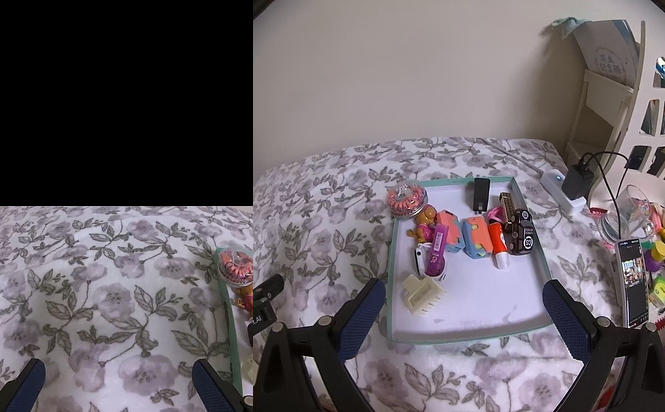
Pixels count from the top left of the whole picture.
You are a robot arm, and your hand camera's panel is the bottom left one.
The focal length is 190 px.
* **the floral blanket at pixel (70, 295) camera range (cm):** 33
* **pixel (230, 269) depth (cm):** 26
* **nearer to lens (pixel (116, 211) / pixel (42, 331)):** pixel (42, 331)
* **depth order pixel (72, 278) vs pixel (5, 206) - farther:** pixel (5, 206)
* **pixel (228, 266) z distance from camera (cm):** 26
